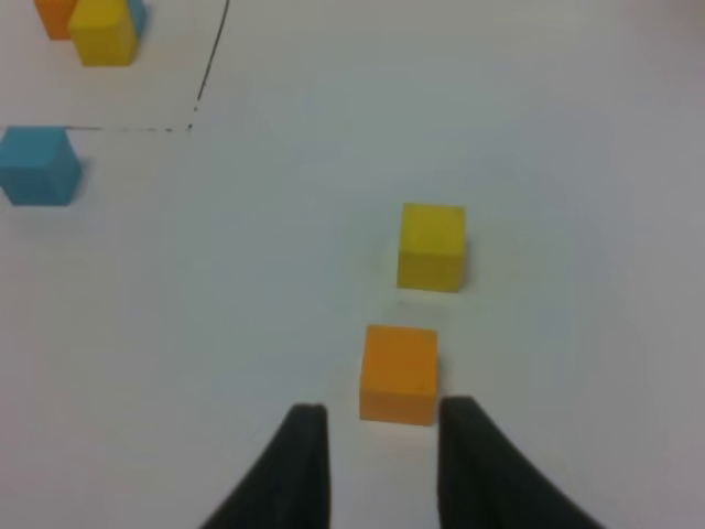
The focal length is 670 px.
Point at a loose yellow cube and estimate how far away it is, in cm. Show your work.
Location: (431, 246)
Opposite edges: (428, 290), (435, 205)
Apparent size = sqrt((435 - 428)**2 + (290 - 205)**2) = 85 px
Real size ~ 5.6 cm
Depth = focal length * real size / apparent size = 670 * 5.6 / 85 = 44.1 cm
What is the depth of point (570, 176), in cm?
50.7
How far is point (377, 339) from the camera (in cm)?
37.6
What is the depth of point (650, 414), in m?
0.386
